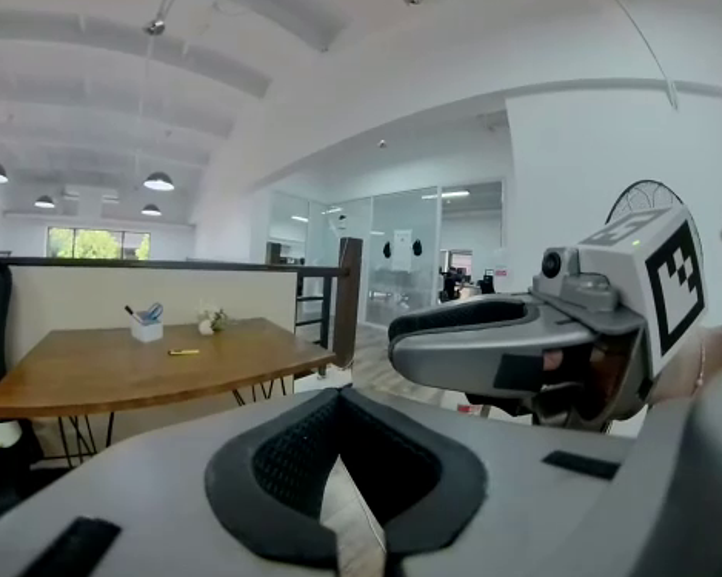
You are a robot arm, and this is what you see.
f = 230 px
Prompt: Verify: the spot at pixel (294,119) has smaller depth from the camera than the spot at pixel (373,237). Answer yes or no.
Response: Yes

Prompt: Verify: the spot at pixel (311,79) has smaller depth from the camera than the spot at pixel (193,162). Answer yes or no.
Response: Yes

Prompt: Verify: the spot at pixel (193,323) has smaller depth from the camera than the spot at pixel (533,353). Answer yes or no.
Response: No

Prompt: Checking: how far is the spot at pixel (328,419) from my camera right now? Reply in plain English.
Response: Looks like 0.09 m.

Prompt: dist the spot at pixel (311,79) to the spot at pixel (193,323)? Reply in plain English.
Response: It's about 2.87 m.

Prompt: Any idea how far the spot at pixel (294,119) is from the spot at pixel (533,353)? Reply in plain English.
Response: ~3.10 m

